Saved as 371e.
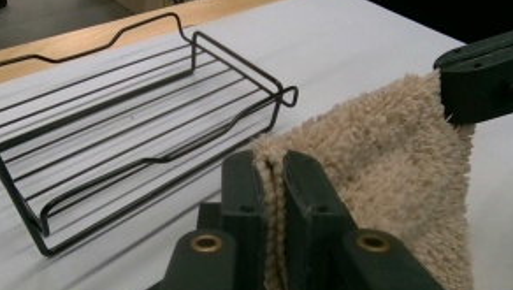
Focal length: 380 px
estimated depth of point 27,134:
28 cm
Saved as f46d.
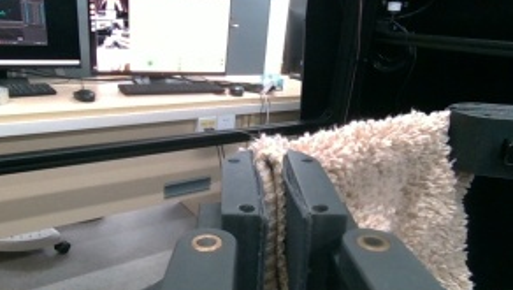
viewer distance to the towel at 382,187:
14 cm
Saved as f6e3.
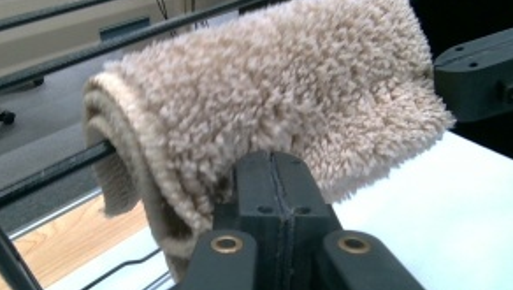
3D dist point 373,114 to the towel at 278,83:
5 cm
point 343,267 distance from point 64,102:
186 cm
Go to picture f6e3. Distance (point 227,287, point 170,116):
6 cm
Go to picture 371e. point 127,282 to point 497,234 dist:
25 cm
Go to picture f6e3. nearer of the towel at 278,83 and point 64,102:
the towel at 278,83
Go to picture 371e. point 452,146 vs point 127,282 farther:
point 127,282
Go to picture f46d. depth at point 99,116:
119 cm
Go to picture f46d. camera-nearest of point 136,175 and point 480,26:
point 480,26
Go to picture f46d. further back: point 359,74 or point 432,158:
point 359,74
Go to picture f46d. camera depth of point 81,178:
127 cm
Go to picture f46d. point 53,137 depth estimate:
113 cm
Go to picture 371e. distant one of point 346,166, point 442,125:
point 442,125
